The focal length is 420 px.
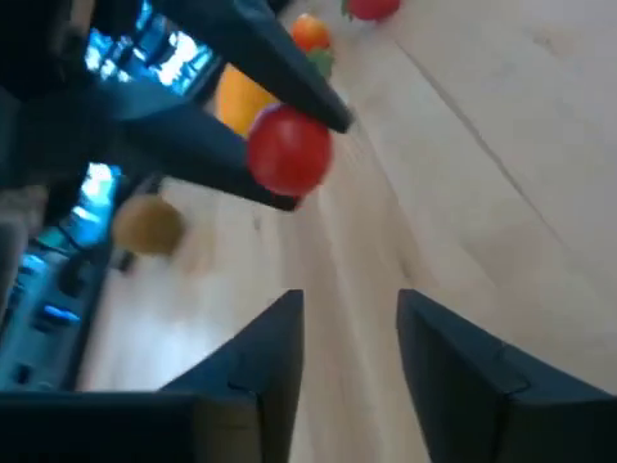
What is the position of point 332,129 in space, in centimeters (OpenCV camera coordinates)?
(0.6, -2.7, 10.9)

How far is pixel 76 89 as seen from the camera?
11.9 cm

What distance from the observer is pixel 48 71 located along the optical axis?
0.115 meters

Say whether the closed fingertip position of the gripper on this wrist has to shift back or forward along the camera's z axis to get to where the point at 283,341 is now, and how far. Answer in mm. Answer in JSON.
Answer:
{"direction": "back", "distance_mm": 35}

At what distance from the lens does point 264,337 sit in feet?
0.247

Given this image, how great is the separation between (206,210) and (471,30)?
0.261 meters

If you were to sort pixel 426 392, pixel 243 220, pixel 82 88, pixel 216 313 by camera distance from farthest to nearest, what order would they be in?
1. pixel 243 220
2. pixel 216 313
3. pixel 82 88
4. pixel 426 392

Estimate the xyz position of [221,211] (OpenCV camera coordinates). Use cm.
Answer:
(-7.3, -1.7, 35.3)

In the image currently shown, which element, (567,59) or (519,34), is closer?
(567,59)

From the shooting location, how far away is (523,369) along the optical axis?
0.208ft

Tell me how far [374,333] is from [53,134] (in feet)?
0.432

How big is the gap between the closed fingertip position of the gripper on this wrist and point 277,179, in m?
0.040

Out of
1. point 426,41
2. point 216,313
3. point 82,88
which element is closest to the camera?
point 82,88

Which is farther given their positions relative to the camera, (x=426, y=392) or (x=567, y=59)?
(x=567, y=59)

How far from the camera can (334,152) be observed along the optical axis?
0.260 m

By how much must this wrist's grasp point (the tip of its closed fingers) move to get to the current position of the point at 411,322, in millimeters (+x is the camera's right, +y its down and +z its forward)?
(10, 0, -18)

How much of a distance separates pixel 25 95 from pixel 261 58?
6.6 cm

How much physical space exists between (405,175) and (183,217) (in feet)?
0.911

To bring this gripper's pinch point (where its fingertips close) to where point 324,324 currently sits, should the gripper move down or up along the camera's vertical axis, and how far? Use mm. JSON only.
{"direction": "down", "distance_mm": 24}

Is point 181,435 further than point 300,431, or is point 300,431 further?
point 300,431

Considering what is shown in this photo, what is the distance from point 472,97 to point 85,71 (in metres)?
0.158

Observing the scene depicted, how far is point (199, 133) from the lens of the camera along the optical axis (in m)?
0.125

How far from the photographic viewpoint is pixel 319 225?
0.237m

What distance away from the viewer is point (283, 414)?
0.075 m

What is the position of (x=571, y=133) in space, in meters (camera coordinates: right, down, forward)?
(0.094, -0.035, 0.145)

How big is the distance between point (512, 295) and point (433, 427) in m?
0.072

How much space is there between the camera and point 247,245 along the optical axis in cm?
29.1
